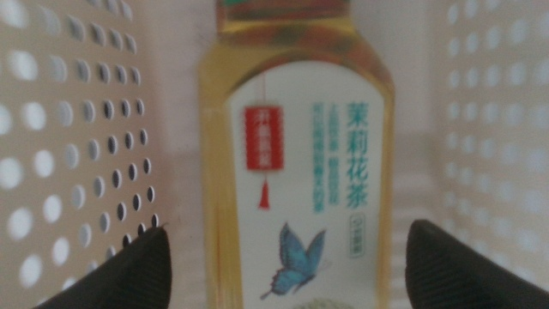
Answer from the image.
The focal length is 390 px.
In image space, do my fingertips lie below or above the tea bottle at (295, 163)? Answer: below
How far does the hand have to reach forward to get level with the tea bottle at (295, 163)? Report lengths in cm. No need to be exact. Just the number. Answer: 3
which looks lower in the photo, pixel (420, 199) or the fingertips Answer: the fingertips
